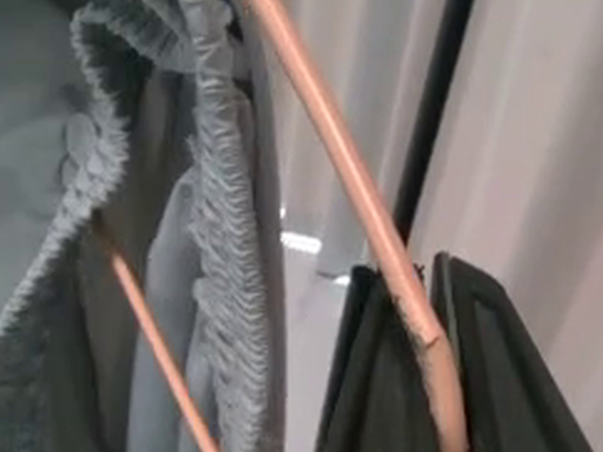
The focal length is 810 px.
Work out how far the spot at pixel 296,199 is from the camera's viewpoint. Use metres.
2.0

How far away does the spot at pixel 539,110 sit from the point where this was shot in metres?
1.4

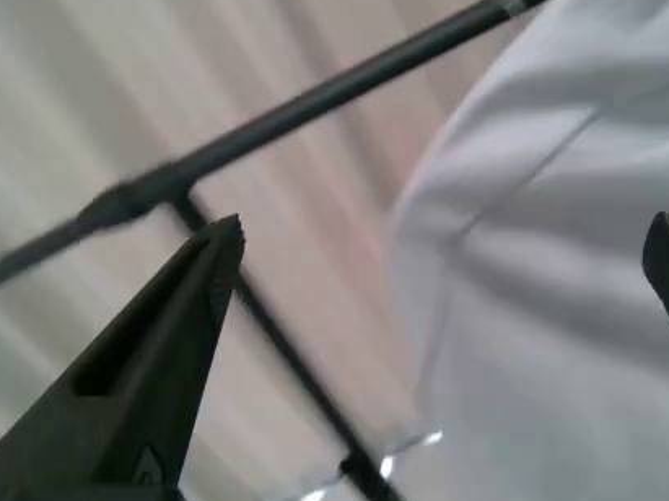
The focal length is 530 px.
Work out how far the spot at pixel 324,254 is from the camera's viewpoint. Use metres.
1.3

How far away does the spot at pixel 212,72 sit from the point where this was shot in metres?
1.0

